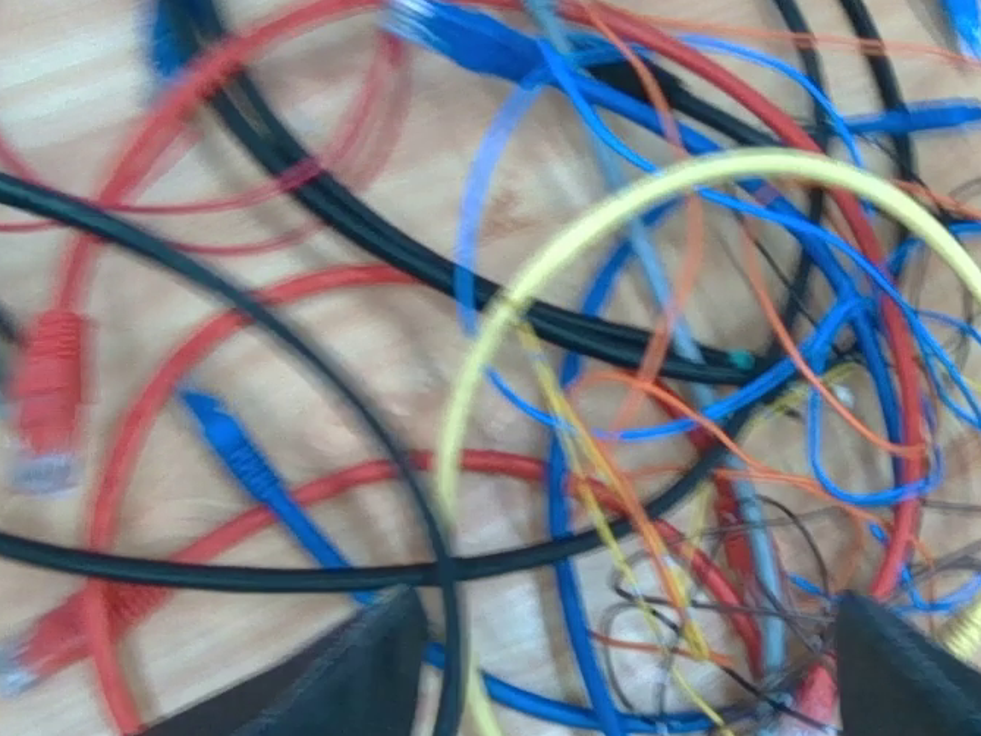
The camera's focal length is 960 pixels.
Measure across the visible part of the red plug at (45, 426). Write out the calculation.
Actual size: about 4.7 cm
Opposite edges: (44, 495), (48, 311)
Apparent size = sqrt((48 - 44)^2 + (495 - 311)^2) = 184 px
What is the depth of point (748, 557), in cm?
29.2
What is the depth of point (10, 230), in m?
0.246
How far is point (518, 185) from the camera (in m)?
0.293
